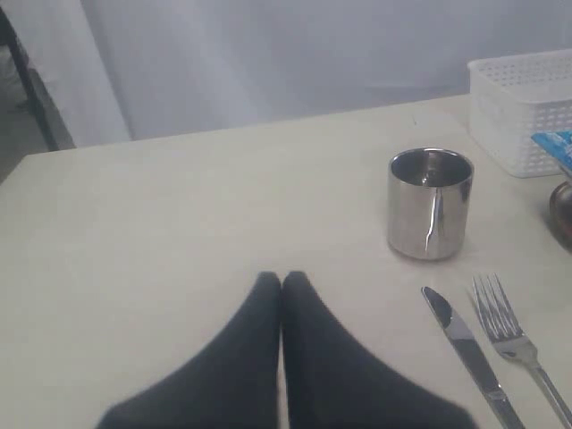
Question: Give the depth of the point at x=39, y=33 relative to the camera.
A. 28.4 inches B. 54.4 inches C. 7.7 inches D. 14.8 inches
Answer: A

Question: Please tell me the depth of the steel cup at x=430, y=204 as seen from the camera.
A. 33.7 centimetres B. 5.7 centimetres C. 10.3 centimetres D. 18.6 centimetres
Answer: A

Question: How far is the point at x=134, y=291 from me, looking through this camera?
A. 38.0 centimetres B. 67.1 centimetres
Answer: A

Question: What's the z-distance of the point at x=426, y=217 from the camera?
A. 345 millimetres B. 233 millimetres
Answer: A

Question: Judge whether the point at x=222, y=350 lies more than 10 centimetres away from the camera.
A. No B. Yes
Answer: A

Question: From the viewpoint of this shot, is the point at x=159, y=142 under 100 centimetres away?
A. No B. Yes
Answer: B

